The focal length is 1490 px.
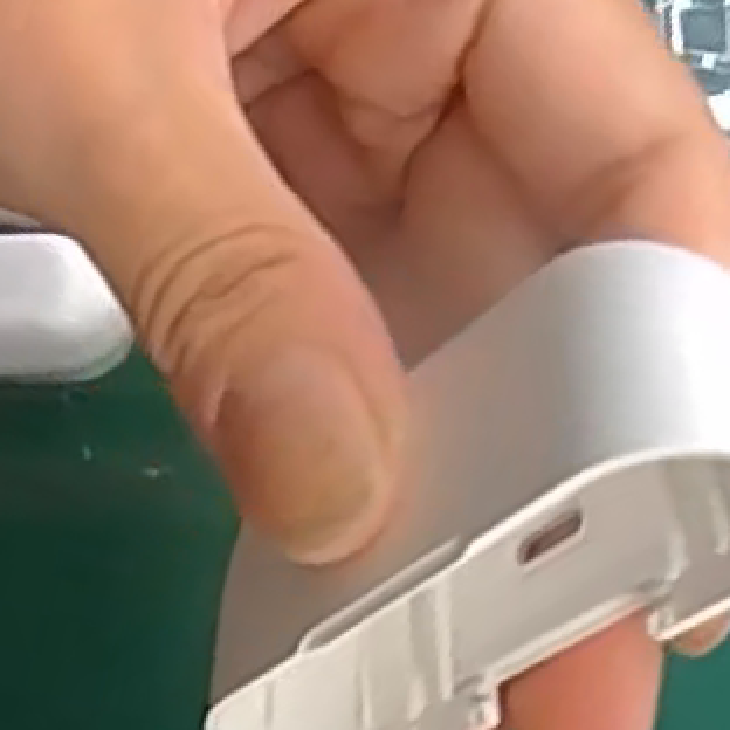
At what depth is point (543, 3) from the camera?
148 millimetres

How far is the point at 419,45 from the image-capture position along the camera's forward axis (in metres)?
0.153

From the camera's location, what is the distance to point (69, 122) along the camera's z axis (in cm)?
13.4

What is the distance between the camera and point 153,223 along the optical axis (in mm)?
136

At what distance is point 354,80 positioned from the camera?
15.9 cm

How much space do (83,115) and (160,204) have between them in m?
0.010

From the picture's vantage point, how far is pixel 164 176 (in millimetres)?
135

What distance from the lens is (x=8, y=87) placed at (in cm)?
13.3

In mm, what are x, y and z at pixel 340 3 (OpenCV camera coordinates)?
(-3, -37, 156)

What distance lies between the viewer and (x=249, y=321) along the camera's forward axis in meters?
0.134

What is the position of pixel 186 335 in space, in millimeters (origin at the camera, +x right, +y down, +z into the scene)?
(-17, -3, 136)

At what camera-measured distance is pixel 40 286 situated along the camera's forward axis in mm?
258

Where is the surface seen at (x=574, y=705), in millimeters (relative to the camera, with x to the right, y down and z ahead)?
(19, 32, 139)
